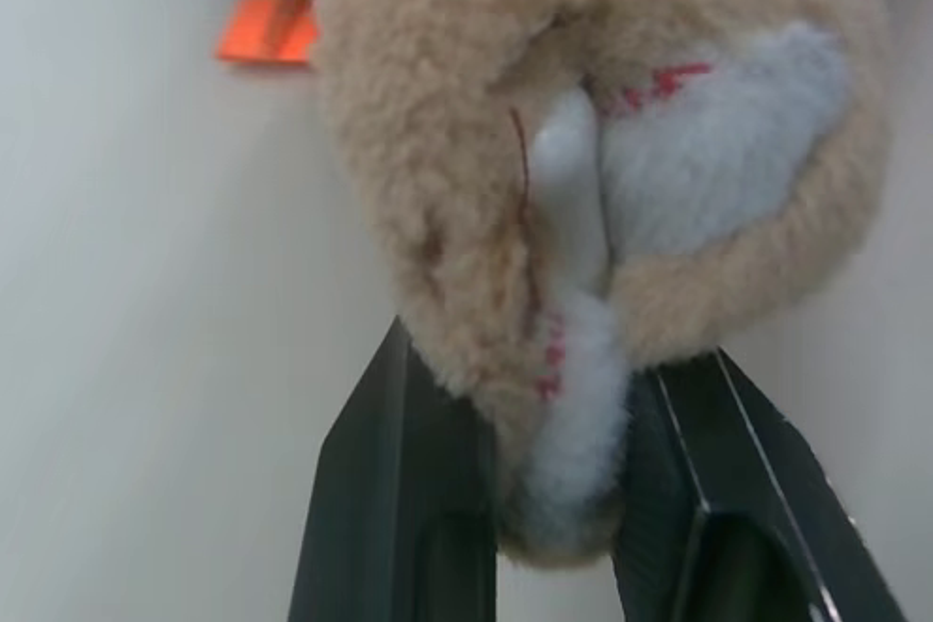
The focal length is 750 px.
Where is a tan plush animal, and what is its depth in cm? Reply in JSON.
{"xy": [602, 55], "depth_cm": 6.4}
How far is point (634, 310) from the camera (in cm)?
6.6
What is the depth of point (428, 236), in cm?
6.3
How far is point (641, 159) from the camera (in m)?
0.06
